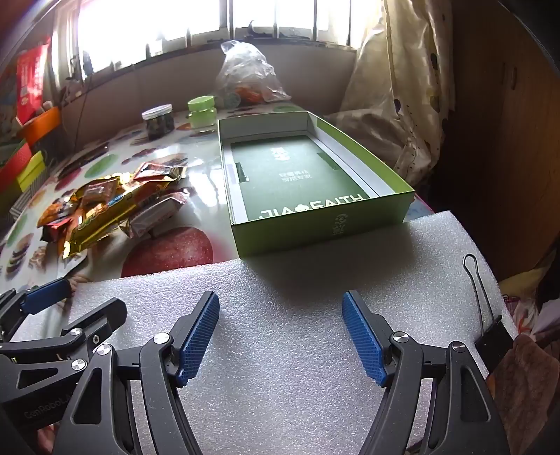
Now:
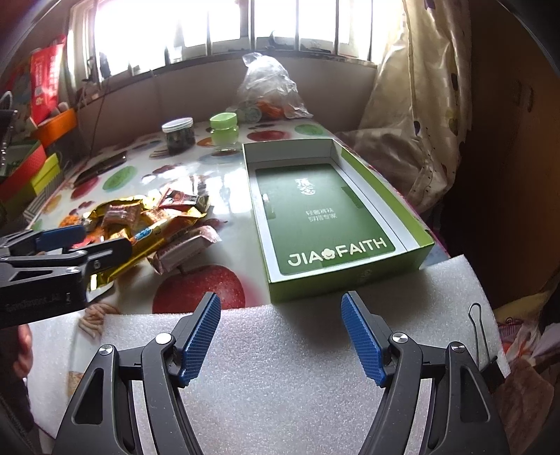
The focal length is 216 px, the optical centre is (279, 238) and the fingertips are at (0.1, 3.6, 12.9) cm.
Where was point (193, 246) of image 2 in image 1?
[164, 209]
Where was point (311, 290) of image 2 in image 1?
[281, 240]
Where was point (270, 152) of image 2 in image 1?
[245, 126]
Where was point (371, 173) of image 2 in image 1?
[347, 135]
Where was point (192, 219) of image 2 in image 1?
[163, 183]
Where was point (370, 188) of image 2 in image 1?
[347, 151]
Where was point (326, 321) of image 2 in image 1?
[299, 275]
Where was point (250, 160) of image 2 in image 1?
[226, 136]
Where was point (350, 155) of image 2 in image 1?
[326, 123]
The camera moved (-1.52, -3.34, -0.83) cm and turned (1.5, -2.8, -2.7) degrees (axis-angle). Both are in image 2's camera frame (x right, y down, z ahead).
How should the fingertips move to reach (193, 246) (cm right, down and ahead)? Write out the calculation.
Same point in image 1: (164, 209)
Lens distortion: too large to triangulate
Depth: about 18.7 cm
Right of the camera: about -7.9 cm
Down from the camera: about 0.8 cm
Offset = (right, down, depth) - fingertips = (-7.9, 0.8, 18.7) - (0.1, 3.6, 12.9) = (-8.0, -2.8, 5.8) cm
Between the fingers? no
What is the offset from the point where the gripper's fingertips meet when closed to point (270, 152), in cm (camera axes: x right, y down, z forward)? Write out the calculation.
Same point in image 1: (245, 126)
Lens distortion: too large to triangulate
Depth: about 31.5 cm
Right of the camera: about -1.4 cm
Down from the camera: about -13.3 cm
Offset = (right, down, depth) - fingertips = (-1.4, -13.3, 31.5) - (0.1, 3.6, 12.9) = (-1.5, -16.9, 18.6) cm
Between the fingers? no
